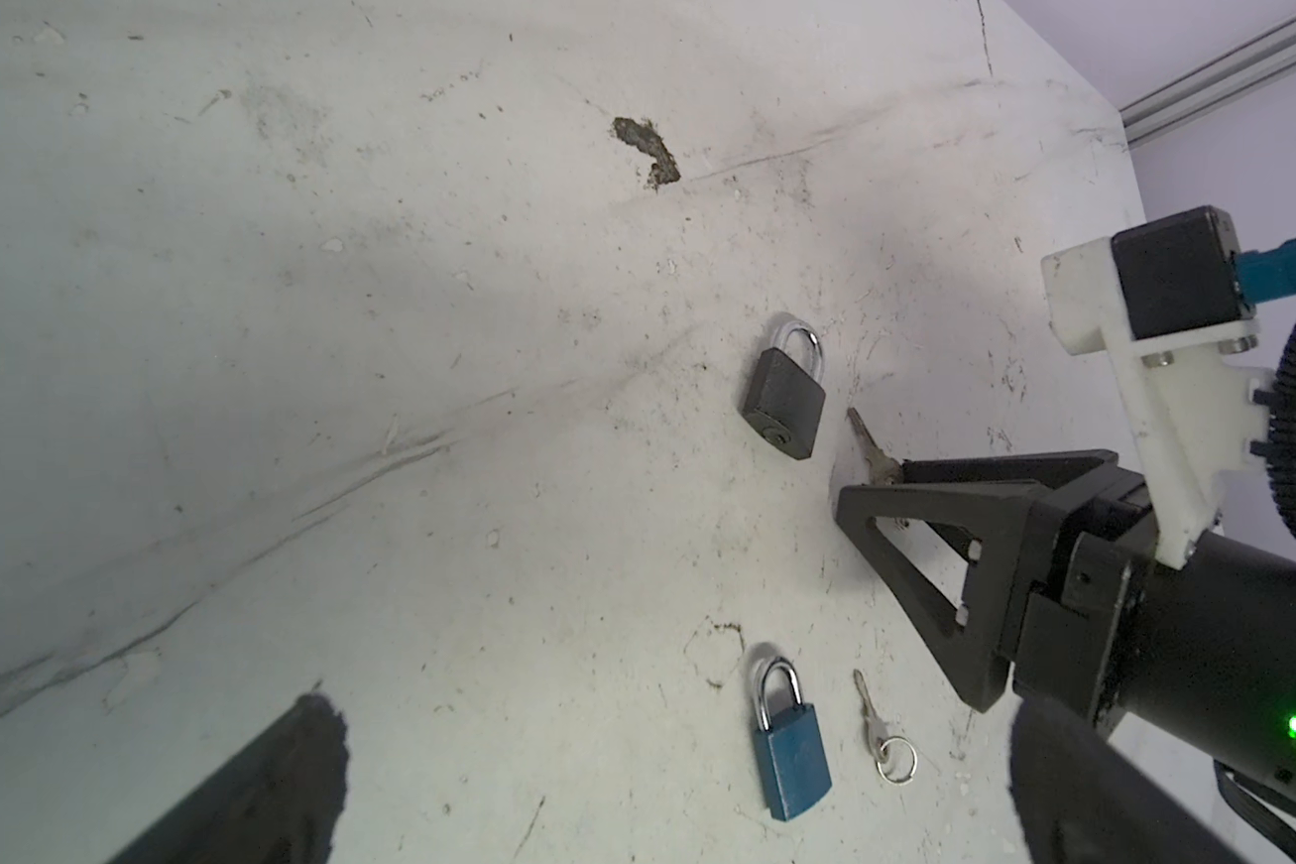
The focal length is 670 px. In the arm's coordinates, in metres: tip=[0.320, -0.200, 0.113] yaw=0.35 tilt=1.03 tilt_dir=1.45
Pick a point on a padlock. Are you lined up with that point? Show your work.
Padlock: at (785, 389)
Where the gripper would land if it went straight down: (441, 711)
Gap right in the picture ≈ 0.110 m
Gap up in the picture ≈ 0.098 m
Picture right, in the arm's axes = (cos(yaw), sin(yaw)) = (cos(0.35), sin(0.35)) = (0.939, 0.343)
Picture up, in the arm's axes = (-sin(yaw), cos(yaw)) = (-0.343, 0.939)
Move = gap right · picture right + gap up · picture up = 0.110 · (0.939, 0.343) + 0.098 · (-0.343, 0.939) = (0.070, 0.130) m
Target = tip + move = (0.320, -0.200) + (0.070, 0.130) = (0.390, -0.070) m
Length of the move = √(0.070² + 0.130²) = 0.148 m
Lined up (within 0.02 m)? 0.148 ≥ 0.02, so no
